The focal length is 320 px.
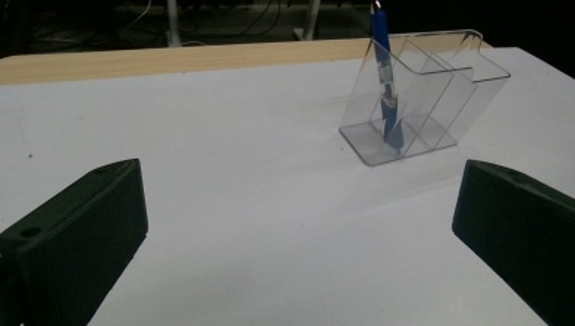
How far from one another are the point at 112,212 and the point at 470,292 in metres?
0.246

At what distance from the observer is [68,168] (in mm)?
245

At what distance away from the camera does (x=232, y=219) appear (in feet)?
0.783

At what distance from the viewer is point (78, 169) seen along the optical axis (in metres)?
0.246

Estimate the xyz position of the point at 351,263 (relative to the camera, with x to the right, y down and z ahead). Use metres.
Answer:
(0.046, 0.072, 0.229)

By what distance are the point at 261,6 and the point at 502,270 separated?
91.79 inches

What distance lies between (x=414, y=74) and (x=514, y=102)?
305 millimetres

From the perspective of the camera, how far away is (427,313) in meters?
0.213

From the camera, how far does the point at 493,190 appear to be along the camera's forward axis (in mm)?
84

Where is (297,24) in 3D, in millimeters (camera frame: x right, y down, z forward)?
(59, -882, 2029)

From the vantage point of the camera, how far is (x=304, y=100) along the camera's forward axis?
361mm

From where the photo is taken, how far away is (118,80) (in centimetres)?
33.4

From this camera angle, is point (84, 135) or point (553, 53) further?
point (553, 53)

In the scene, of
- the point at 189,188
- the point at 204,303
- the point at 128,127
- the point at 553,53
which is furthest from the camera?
the point at 553,53

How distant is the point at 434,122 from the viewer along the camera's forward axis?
291mm

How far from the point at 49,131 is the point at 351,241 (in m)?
0.272

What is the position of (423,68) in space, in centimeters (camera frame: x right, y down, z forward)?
(11.5, -8.0, 27.3)

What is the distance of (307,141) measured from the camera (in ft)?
1.031

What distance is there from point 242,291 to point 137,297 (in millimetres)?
64

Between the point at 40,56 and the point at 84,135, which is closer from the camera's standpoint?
the point at 84,135

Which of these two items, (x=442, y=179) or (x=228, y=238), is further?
(x=442, y=179)

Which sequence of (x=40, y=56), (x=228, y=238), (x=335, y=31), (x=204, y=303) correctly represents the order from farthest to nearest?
1. (x=335, y=31)
2. (x=40, y=56)
3. (x=228, y=238)
4. (x=204, y=303)

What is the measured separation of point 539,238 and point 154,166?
0.830ft
